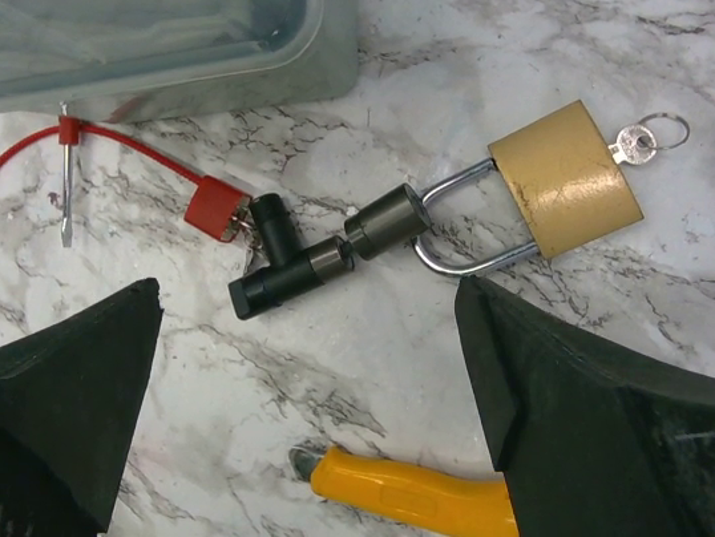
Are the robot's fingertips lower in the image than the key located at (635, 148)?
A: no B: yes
B
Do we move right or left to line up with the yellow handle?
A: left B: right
B
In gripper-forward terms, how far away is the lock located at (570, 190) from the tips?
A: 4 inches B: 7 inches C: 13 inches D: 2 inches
A
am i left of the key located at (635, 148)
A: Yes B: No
A
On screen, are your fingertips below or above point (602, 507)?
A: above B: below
A
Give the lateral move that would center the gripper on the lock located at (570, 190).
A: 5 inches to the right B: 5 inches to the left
A
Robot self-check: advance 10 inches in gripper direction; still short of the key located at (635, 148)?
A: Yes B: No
B
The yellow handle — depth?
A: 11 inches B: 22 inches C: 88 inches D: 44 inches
A
